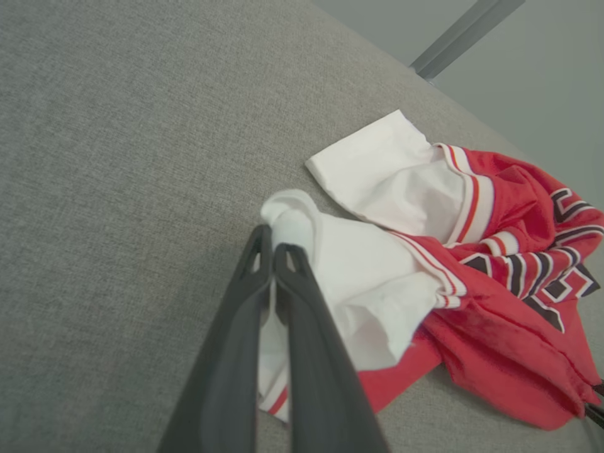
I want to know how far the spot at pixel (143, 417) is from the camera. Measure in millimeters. 117 mm
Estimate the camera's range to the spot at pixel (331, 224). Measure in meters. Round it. 0.14 m
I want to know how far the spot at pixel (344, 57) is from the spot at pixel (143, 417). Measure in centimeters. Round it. 31 cm
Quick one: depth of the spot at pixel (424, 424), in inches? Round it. 7 in
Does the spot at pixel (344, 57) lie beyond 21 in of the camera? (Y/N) N
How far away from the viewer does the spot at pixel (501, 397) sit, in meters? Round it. 0.20 m
